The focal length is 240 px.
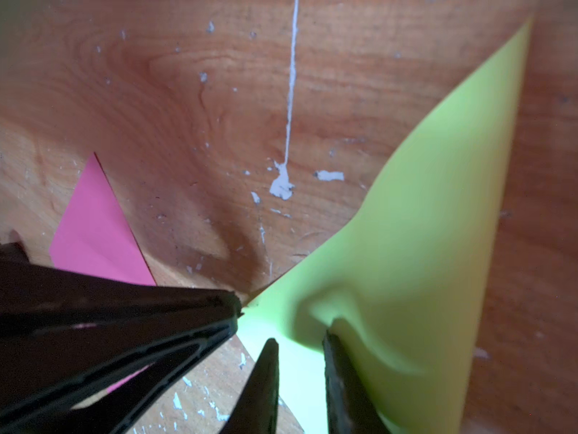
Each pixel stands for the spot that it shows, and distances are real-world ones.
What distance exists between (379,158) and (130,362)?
97 millimetres

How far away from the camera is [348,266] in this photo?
3.30 inches

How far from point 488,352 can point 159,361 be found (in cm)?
11.4

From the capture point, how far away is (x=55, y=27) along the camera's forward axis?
0.557ft

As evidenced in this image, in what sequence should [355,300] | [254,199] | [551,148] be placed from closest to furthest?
[551,148] < [355,300] < [254,199]

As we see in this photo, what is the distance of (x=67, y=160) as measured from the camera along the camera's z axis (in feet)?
0.639

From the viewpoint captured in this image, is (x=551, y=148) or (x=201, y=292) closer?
(x=551, y=148)

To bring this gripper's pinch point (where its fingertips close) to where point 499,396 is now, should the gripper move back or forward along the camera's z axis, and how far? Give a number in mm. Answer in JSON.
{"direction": "back", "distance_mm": 26}

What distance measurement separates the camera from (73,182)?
0.641ft

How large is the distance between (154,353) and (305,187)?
0.073m

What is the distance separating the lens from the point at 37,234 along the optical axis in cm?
25.6

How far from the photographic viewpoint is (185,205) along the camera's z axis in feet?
0.429

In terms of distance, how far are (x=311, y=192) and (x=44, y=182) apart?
0.853 ft

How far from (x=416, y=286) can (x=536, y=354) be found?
0.035 metres

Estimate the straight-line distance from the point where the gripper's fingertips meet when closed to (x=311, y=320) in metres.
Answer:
0.011

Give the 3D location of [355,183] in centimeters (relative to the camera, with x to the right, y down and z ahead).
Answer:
(2.3, -1.1, 8.2)

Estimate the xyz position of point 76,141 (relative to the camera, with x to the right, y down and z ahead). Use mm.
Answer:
(-151, -50, 182)

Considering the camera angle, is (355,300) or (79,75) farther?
(79,75)

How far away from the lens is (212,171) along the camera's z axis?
117mm

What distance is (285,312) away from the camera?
0.104m

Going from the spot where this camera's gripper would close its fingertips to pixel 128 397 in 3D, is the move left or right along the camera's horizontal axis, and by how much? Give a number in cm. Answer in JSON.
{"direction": "left", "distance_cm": 6.5}

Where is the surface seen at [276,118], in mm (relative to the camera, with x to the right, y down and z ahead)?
(-5, -36, 95)

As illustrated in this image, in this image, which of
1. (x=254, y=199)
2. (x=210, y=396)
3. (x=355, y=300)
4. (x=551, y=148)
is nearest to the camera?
(x=551, y=148)

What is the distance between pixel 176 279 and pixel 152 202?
0.044 m

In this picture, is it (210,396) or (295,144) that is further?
(210,396)

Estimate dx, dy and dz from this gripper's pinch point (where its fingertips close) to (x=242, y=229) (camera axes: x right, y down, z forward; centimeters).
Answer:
(-2.7, -4.4, 1.7)

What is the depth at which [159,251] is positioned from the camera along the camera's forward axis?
0.495ft
